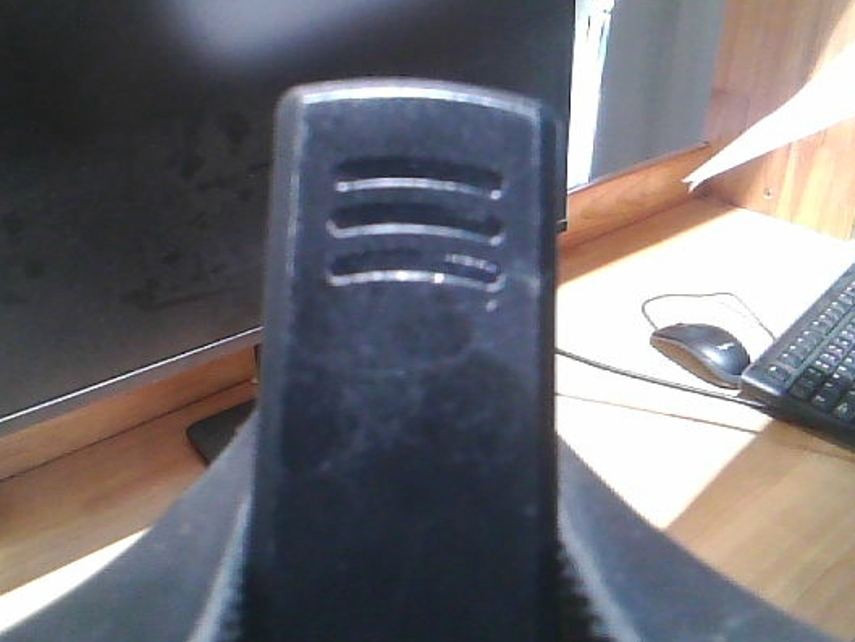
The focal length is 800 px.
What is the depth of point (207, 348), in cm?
56.8
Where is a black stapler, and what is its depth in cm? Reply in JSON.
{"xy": [414, 308], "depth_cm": 8.0}
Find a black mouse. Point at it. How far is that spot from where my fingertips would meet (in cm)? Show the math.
Where the fingertips would meet: at (392, 460), depth ≈ 12.0 cm
Black mouse: at (700, 350), depth ≈ 80.4 cm
Forward = object depth - fingertip depth = 80.4 - 12.0 = 68.4 cm
Right of the fingertips ≈ 30.9 cm
Down from the fingertips ≈ 5.9 cm
Total distance = √(forward² + right² + down²) = √(68.4² + 30.9² + 5.9²) = 75.3 cm
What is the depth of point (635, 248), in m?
1.07
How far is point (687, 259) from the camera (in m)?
1.03
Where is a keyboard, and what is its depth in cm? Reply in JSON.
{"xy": [854, 356], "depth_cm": 77.2}
